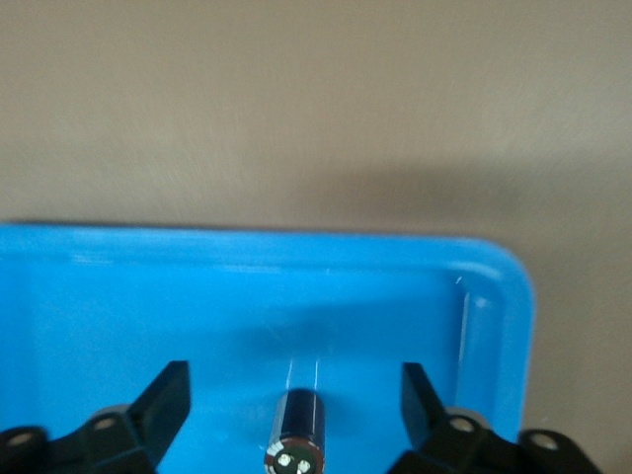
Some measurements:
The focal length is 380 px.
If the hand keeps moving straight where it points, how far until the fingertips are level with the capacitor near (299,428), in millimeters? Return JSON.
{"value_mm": 25}

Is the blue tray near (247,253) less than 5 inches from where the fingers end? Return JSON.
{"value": true}

